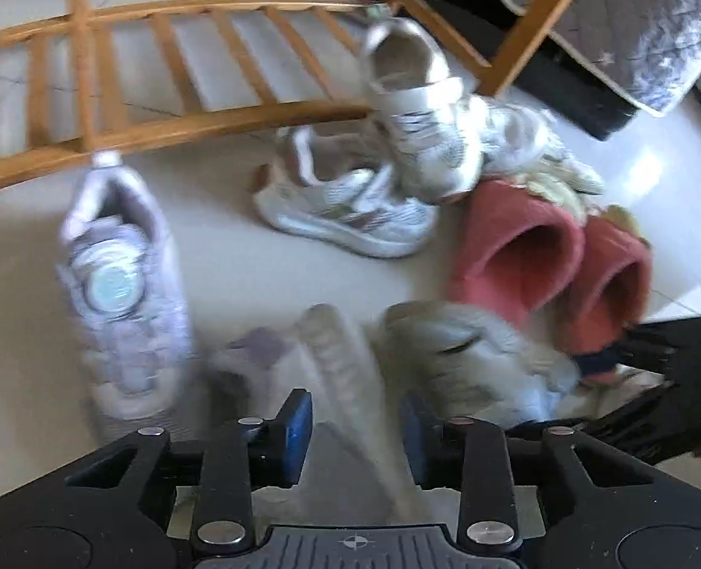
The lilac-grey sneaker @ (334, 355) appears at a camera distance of 25.1 cm.
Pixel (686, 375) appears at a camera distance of 22.5 cm.
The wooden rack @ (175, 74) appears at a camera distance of 35.6 cm.
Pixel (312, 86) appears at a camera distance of 45.0 cm.
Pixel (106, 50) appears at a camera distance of 34.4 cm.
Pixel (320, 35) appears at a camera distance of 49.4 cm.
